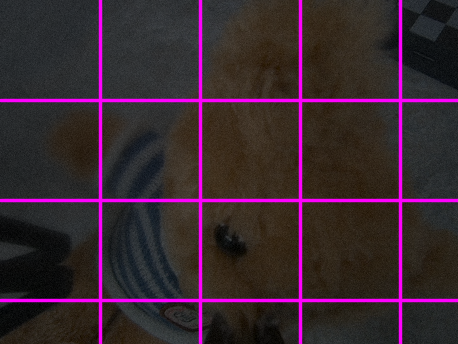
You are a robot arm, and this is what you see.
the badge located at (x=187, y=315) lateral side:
left
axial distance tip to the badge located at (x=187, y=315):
0.02 meters
